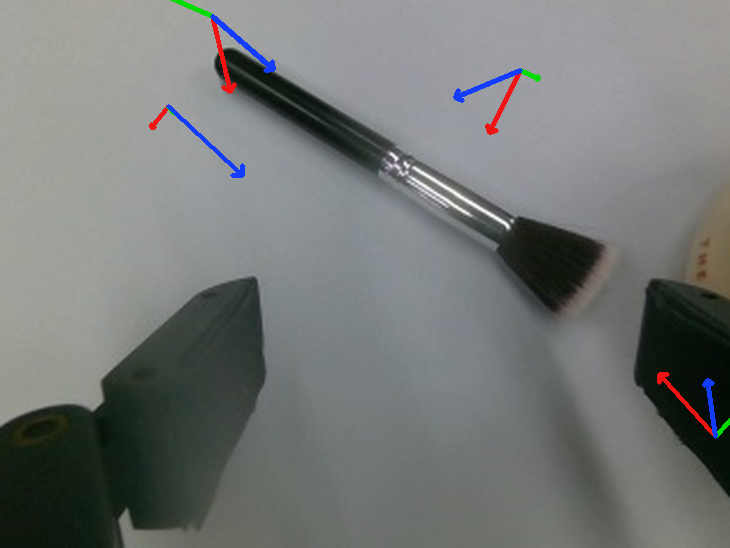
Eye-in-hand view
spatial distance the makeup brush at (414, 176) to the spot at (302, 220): 41 millimeters
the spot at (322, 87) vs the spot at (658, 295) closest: The spot at (658, 295)
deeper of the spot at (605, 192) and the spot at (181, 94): The spot at (181, 94)
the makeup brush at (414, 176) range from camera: 160 millimeters
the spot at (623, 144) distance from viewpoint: 155 millimeters
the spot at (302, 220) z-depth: 171 millimeters
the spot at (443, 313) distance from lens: 158 millimeters
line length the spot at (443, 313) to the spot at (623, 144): 81 millimeters
